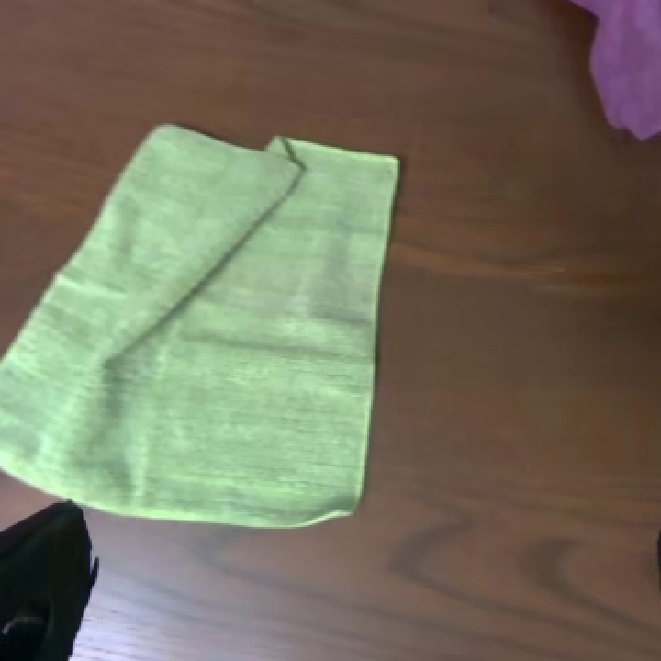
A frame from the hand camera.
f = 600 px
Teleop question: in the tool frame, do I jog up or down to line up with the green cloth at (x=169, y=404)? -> Down.
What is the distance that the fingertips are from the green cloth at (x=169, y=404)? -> 368 millimetres.
